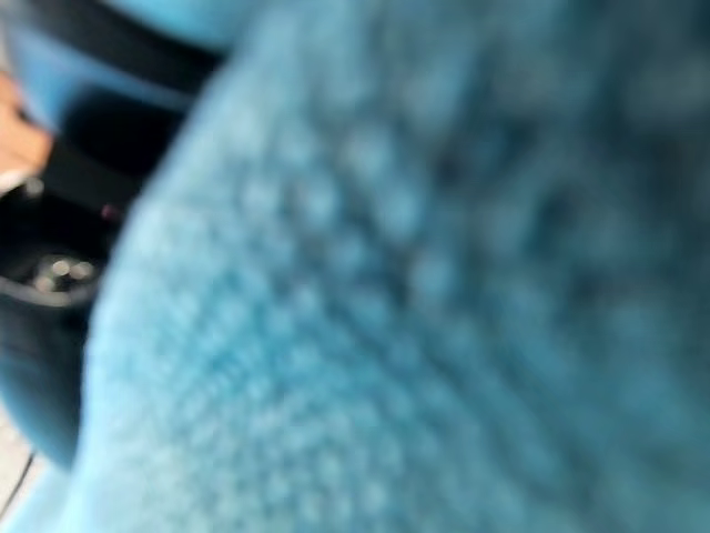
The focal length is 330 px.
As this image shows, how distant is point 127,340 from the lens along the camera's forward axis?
60 millimetres

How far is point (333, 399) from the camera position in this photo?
0.159 feet

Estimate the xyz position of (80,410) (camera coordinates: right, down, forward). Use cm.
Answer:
(-7.7, 3.7, 9.3)

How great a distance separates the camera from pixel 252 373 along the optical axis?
0.04 metres

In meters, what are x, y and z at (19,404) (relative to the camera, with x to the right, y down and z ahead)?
(-0.093, 0.035, 0.092)

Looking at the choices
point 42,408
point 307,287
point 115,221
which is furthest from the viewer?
point 42,408

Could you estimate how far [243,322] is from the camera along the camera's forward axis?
0.137 ft

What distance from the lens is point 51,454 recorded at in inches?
4.00

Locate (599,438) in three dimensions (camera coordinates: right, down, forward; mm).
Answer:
(32, 21, 44)

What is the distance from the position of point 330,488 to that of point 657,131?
0.219 ft

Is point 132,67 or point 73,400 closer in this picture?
point 132,67

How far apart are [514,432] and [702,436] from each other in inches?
0.83

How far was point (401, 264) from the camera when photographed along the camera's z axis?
0.162ft

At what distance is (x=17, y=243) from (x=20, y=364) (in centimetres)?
4.0

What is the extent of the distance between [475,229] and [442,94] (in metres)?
0.02

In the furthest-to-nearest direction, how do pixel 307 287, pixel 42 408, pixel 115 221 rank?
pixel 42 408 > pixel 115 221 > pixel 307 287

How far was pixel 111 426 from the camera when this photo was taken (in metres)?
0.07

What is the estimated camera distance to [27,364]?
82mm

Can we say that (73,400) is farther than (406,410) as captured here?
Yes

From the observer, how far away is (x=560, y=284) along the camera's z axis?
0.149 feet

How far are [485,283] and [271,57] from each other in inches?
1.58

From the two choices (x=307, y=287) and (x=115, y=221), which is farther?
(x=115, y=221)

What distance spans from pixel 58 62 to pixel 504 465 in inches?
3.19
